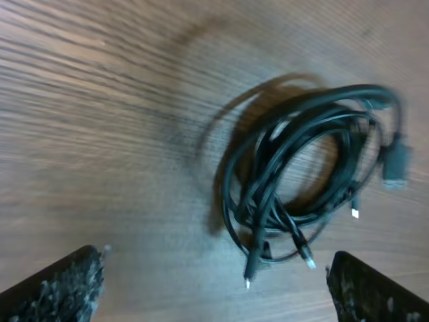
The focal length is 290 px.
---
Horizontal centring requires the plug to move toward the left.
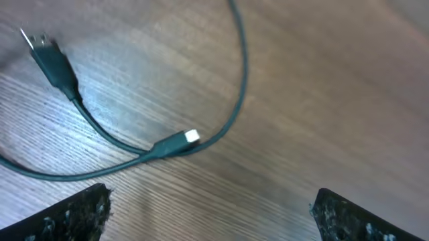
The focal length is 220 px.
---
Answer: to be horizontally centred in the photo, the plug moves right.
